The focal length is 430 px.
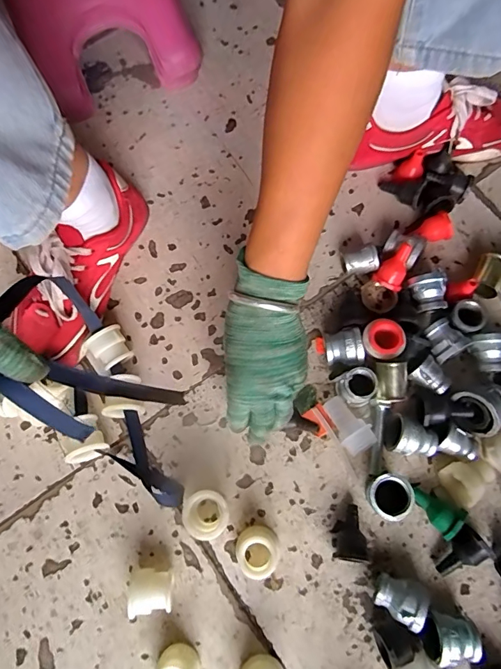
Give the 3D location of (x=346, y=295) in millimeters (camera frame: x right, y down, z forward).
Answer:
(112, -46, 497)

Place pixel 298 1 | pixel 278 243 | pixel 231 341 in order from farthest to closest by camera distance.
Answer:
1. pixel 231 341
2. pixel 278 243
3. pixel 298 1

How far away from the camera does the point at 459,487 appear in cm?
41.6

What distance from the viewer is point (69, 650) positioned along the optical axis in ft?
1.331

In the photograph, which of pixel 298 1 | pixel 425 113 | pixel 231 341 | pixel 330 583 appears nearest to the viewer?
pixel 298 1

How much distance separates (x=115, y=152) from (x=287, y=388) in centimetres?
40.1

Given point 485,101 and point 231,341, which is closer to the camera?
point 231,341

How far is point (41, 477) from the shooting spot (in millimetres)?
450

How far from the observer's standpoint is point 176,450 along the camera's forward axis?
0.456 meters

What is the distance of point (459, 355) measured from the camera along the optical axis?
1.572 feet

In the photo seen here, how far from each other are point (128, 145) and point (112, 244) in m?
0.195

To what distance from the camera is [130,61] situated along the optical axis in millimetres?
611

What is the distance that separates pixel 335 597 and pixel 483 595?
14.1 cm

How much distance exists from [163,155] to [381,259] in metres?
0.311

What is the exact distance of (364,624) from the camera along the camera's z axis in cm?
40.6

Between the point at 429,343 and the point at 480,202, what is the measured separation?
0.695ft

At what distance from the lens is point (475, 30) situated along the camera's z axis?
361 mm

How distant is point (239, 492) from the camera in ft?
1.453

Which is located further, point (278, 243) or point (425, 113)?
point (425, 113)

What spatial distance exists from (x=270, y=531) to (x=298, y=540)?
30 millimetres

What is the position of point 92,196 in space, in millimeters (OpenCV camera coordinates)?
(-151, -131, 407)

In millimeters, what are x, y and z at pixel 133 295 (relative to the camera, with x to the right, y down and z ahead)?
(-139, -46, 506)
